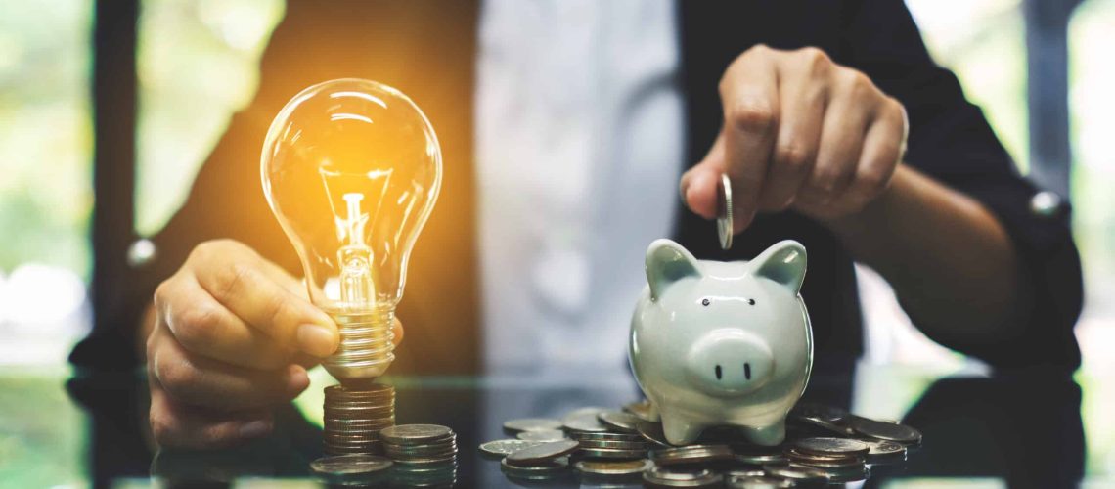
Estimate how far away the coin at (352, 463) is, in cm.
60.9
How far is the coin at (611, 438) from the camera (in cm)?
64.4
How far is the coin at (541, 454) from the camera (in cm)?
61.4
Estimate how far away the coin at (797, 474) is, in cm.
59.7
